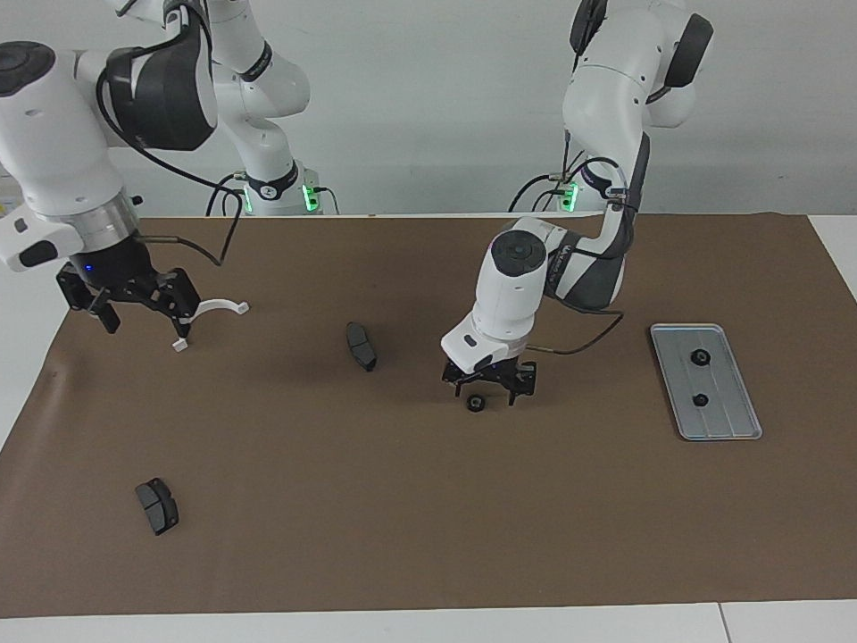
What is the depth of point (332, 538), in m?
0.830
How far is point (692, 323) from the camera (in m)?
1.067
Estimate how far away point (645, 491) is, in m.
0.881
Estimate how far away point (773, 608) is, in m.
0.789
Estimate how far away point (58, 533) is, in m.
0.826
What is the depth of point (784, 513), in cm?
86.8
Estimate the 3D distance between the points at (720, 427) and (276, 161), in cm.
105.6
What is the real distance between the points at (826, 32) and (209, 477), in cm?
197.1
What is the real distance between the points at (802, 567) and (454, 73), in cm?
147.2
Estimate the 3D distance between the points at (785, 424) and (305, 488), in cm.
82.7
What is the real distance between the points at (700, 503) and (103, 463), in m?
0.966
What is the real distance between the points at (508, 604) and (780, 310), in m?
0.791
